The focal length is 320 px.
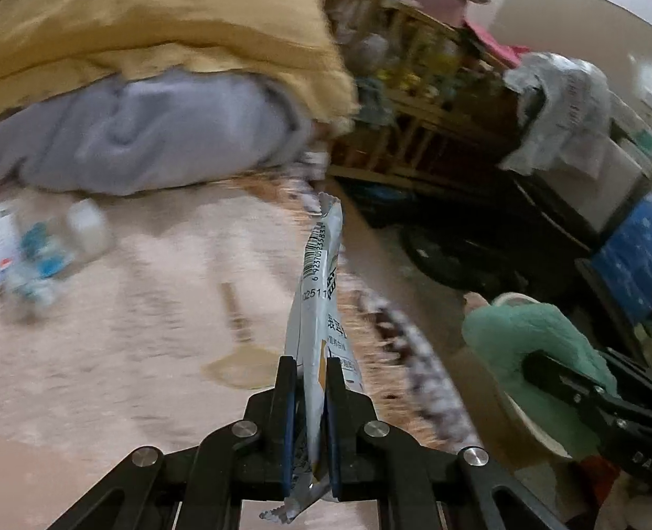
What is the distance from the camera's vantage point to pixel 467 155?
116.2 centimetres

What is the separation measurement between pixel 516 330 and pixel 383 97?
88.4cm

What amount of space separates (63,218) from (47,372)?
187 millimetres

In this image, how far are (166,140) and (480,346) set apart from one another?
0.994 feet

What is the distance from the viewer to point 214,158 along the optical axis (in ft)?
1.026

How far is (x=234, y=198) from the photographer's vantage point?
0.343 meters

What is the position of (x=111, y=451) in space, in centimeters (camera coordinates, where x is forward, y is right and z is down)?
(15.1, -14.0, 12.0)

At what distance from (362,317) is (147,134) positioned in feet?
0.863

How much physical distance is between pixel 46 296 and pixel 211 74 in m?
0.263

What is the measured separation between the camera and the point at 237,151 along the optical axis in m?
0.325

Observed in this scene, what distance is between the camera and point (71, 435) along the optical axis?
5.84 inches

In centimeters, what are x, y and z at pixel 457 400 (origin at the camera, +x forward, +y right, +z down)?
(24.7, 11.6, 11.5)

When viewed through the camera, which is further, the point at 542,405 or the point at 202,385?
the point at 202,385

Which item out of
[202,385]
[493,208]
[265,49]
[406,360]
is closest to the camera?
[202,385]

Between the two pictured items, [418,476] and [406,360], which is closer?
[418,476]

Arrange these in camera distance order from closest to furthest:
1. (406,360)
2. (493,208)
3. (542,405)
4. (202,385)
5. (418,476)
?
(418,476), (542,405), (202,385), (406,360), (493,208)

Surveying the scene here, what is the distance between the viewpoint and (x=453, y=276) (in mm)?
1182

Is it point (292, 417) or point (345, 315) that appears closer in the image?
point (292, 417)

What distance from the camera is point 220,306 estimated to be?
0.260 meters

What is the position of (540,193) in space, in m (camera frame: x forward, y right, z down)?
(0.930, 0.746, -0.261)

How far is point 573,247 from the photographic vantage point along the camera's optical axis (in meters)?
0.940

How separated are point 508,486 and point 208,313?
0.804 ft

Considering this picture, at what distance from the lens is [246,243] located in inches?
12.26
